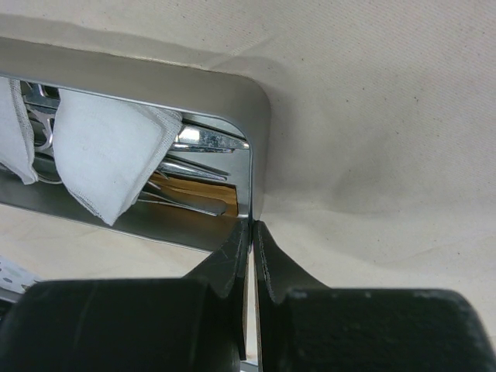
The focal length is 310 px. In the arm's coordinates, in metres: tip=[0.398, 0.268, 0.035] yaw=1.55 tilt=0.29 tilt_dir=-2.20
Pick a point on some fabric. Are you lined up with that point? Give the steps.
Fabric: at (111, 142)
Where the gripper would land: (259, 205)
Gap right in the picture ≈ -0.062 m
Gap up in the picture ≈ 0.041 m
Picture right, in the arm's axes = (cos(yaw), sin(yaw)) = (cos(1.55), sin(1.55)) = (0.021, 1.000)
Picture up, in the arm's axes = (-sin(yaw), cos(yaw)) = (-1.000, 0.021)
Move = gap right * picture right + gap up * picture up = -0.062 * (0.021, 1.000) + 0.041 * (-1.000, 0.021) = (-0.042, -0.061) m
Goal = tip + move = (0.398, 0.268) + (-0.042, -0.061) = (0.356, 0.207) m
Distance to move = sqrt((-0.042)^2 + (-0.061)^2) = 0.074 m
Lined up (within 0.02 m)? 0.074 >= 0.02, so no
